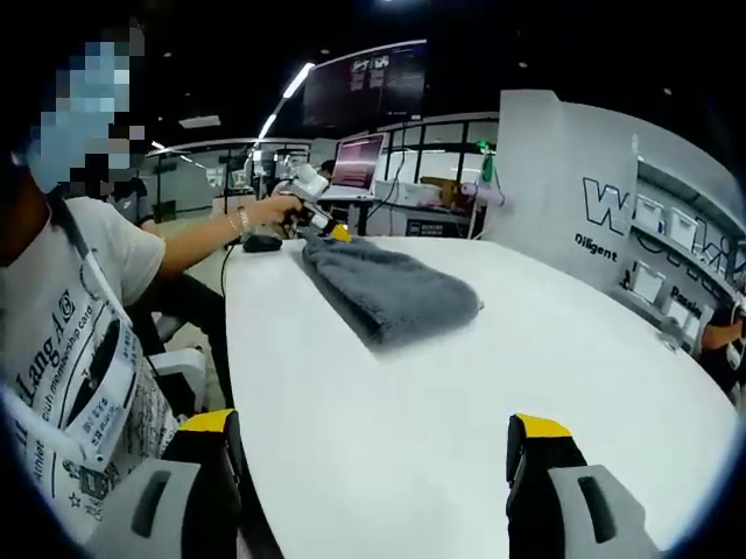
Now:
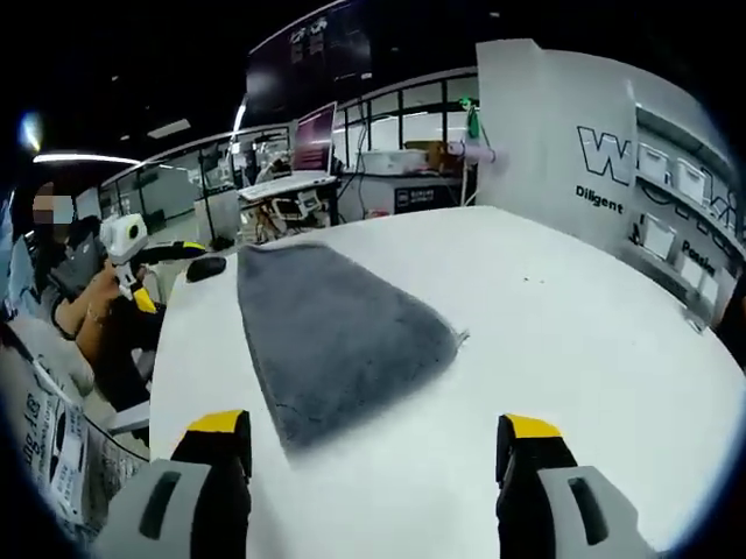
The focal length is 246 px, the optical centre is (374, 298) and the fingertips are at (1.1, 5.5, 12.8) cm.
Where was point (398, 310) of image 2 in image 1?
[439, 280]
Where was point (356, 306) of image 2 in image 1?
[409, 275]
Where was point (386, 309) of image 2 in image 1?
[431, 278]
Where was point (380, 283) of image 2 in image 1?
[423, 265]
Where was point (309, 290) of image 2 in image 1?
[371, 262]
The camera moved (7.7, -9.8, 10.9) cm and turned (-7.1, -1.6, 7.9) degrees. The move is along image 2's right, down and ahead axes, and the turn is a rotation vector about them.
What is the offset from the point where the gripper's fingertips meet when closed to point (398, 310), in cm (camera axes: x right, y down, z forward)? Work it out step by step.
In image 1: (439, 280)
Lens distortion: small
With the camera's turn undone = (439, 280) rotated by (7.1, 1.6, -7.9) degrees = (442, 239)
Parallax in y = 239 − 310 = -71 px
Pixels from centre = 239 − 298 = -59 px
Depth = (focal length × move down − pixels from centre × move ahead) / parallax = (246 × (-9.8) − (-59) × 10.9) / (-71) = (-2410.8 − (-643.1)) / (-71) = -1767.7 / (-71) = 24.9 cm
Right of the camera = (x − centre x) × depth / focal length = (398 − 374) × 24.9 / 246 = 2.4 cm
Down from the camera = (y − centre y) × depth / focal length = (310 − 298) × 24.9 / 246 = 1.2 cm
Offset = (right, down, depth) − fingertips = (2.4, 1.2, 24.9) − (1.1, 5.5, 12.8) = (1.3, -4.3, 12.1) cm
Is that point where the fingertips would close? no
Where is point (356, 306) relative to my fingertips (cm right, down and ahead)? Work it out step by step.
In image 1: (409, 275)
Lens distortion: small
With the camera's turn undone = (409, 275) rotated by (7.1, 1.6, -7.9) degrees = (411, 238)
Parallax in y = 238 − 306 = -68 px
Pixels from centre = 238 − 298 = -60 px
Depth = (focal length × move down − pixels from centre × move ahead) / parallax = (246 × (-9.8) − (-60) × 10.9) / (-68) = (-2410.8 − (-654)) / (-68) = -1756.8 / (-68) = 25.8 cm
Right of the camera = (x − centre x) × depth / focal length = (356 − 374) × 25.8 / 246 = -1.9 cm
Down from the camera = (y − centre y) × depth / focal length = (306 − 298) × 25.8 / 246 = 0.8 cm
Offset = (right, down, depth) − fingertips = (-1.9, 0.8, 25.8) − (1.1, 5.5, 12.8) = (-3.0, -4.7, 13.0) cm
Is that point where the fingertips would close? no
